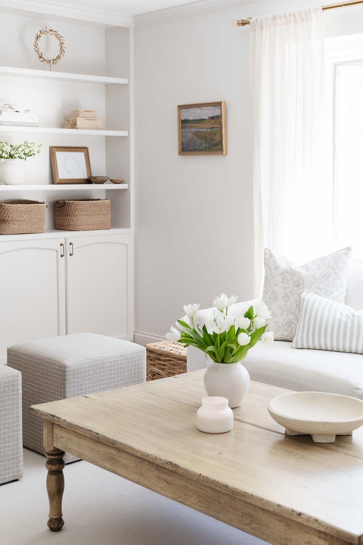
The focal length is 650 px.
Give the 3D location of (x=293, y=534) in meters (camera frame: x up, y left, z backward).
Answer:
(-0.65, -0.28, -1.62)

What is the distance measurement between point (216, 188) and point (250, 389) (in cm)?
216

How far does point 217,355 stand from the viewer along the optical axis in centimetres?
232

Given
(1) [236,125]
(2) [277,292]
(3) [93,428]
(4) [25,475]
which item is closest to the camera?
(3) [93,428]

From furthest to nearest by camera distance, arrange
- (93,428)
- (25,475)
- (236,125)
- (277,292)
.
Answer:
(236,125)
(277,292)
(25,475)
(93,428)

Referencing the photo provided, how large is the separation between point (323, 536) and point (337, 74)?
3.10 metres

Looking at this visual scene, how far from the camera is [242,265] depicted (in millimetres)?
4363

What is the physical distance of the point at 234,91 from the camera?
14.0ft

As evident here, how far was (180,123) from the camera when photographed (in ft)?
15.1

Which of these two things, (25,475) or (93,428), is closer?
(93,428)

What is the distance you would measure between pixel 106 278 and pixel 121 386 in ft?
6.00

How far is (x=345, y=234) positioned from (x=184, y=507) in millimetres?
2123

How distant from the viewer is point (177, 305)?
4.87 meters

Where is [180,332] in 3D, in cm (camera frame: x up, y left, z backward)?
(-22, 0, -241)

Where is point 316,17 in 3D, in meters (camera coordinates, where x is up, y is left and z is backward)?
(1.46, -0.78, -3.71)

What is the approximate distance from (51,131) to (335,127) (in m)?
1.95

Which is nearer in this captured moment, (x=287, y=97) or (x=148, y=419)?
(x=148, y=419)

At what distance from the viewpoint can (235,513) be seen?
174 centimetres

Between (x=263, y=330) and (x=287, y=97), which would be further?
(x=287, y=97)

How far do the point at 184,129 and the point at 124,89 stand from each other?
75 cm

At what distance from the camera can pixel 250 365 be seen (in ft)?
10.3

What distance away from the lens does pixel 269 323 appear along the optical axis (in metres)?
3.33

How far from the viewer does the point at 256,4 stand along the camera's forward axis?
13.4 ft
